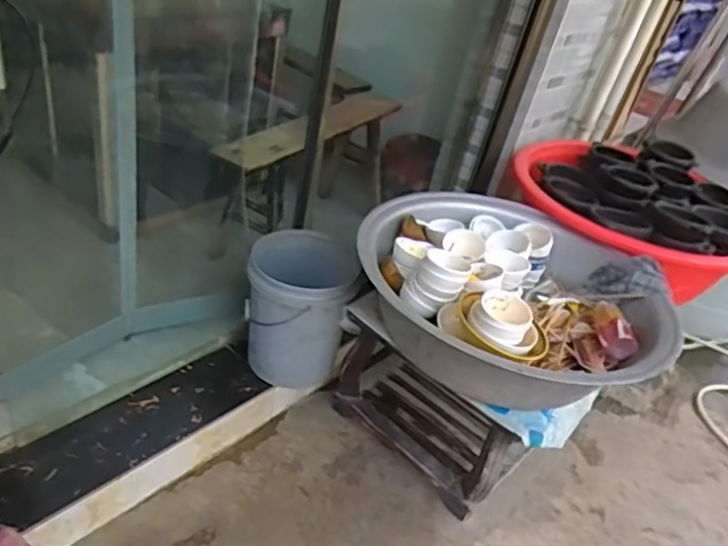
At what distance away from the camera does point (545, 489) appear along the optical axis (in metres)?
1.88

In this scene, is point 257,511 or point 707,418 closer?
point 257,511

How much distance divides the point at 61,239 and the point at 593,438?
192.8 centimetres

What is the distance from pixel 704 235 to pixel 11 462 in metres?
1.95

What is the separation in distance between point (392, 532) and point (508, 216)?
0.97 m

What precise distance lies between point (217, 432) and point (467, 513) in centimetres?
75.0

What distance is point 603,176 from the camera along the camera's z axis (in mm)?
2038

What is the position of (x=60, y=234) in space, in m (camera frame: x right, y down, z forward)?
(-1.022, -0.129, 1.921)

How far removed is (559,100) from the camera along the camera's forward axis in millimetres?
2351

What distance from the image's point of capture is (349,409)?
1.89 m

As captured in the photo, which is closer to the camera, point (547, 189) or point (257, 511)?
point (257, 511)

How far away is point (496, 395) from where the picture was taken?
1.37m

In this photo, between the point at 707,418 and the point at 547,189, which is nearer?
the point at 547,189

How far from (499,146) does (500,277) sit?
2.837 feet

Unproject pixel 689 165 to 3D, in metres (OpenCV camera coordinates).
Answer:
(1.074, -0.351, 2.154)

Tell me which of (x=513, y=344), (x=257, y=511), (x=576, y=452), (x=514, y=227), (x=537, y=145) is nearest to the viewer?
(x=513, y=344)

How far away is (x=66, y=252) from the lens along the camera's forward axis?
1.98 metres

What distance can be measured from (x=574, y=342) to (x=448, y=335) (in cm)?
38.2

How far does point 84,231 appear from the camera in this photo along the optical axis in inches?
78.30

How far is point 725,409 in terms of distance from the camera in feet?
7.89

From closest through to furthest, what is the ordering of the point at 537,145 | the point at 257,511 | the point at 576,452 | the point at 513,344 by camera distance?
the point at 513,344, the point at 257,511, the point at 576,452, the point at 537,145

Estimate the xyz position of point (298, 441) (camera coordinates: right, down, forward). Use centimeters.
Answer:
(-20.5, 52.1, 180.5)

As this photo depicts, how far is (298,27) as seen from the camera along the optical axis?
228.8cm
